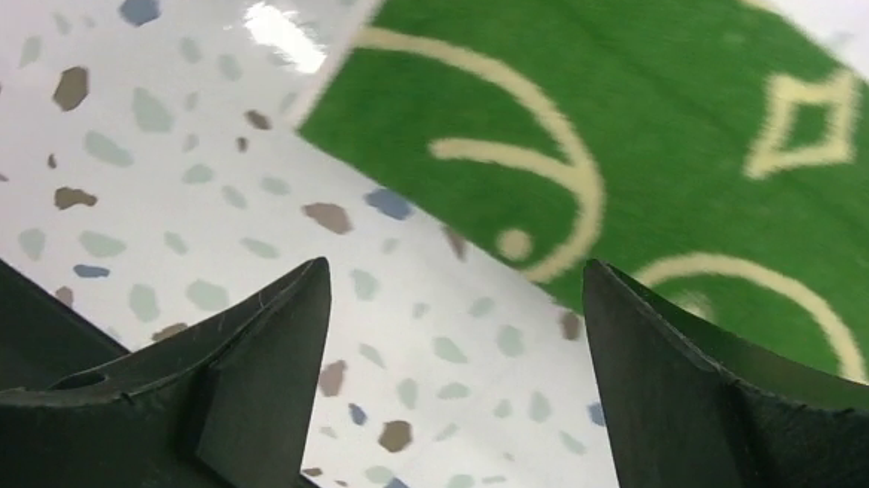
Operator: How much more forward travel do the fingers need to be level with the green towel at x=573, y=91?
Robot: 7.9 cm
Operator: left/right distance from the fingertips to the green towel at x=573, y=91
Robot: 4.0 cm right
